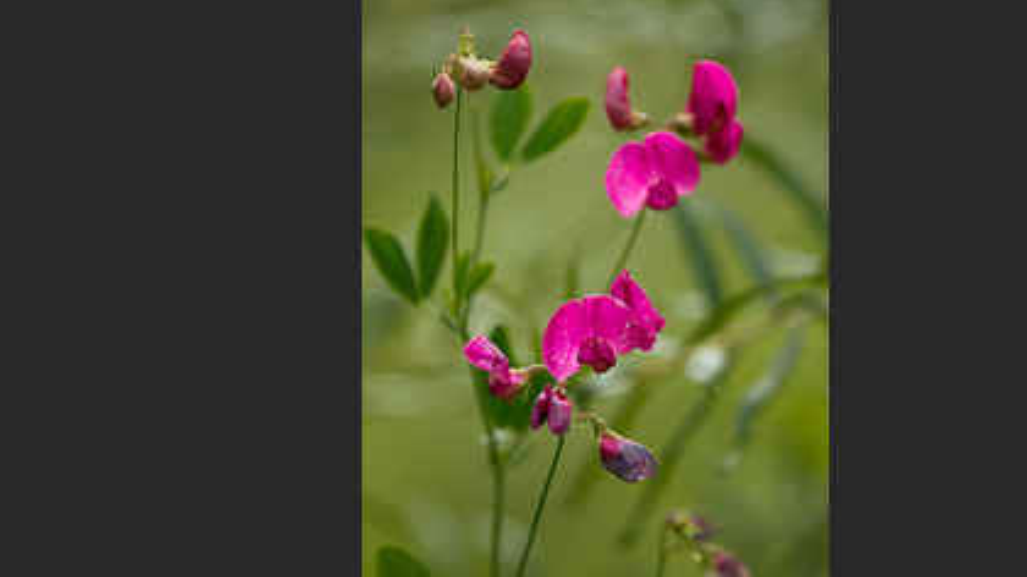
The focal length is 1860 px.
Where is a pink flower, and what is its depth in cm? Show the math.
Pixel: (715, 111)
Edges: (705, 59), (725, 162)
Size in the image = √((725 − 705)² + (162 − 59)²) = 105 px
Actual size ≈ 2.0 cm
Depth = focal length × actual size / size in the image = 1860 × 2.0 / 105 = 35.4 cm
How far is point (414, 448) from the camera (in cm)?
40.2
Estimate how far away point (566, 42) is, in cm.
43.6
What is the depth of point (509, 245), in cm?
42.5
